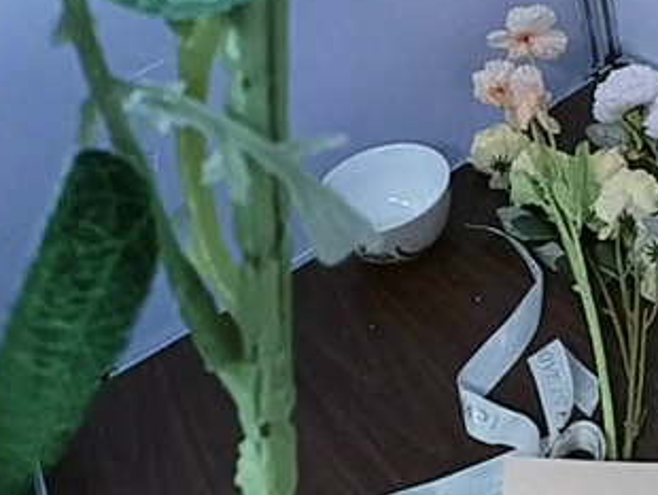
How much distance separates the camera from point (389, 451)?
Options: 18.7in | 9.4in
18.7in
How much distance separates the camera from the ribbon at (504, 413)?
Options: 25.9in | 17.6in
17.6in
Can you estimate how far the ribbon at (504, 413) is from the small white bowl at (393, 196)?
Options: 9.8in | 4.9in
9.8in
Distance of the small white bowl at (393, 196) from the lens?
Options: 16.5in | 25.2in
25.2in
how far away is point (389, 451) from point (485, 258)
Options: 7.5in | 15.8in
7.5in
